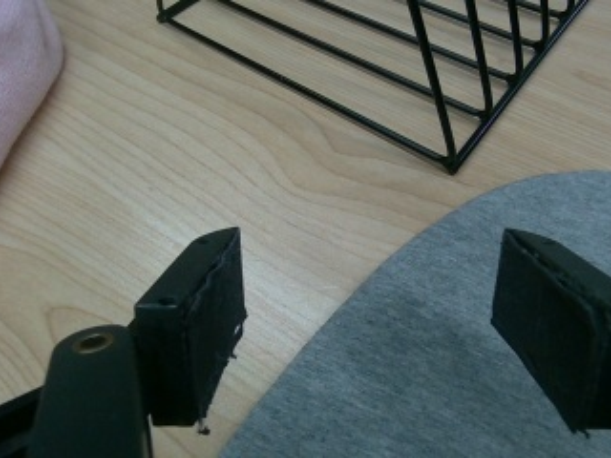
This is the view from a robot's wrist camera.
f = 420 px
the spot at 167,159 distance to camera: 19 centimetres
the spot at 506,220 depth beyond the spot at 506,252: 6 centimetres
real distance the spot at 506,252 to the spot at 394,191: 8 centimetres
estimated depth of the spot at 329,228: 16 centimetres
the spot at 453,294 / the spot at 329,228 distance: 5 centimetres
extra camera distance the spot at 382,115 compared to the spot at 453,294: 5 centimetres
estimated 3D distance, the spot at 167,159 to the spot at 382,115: 10 centimetres
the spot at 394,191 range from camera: 17 centimetres
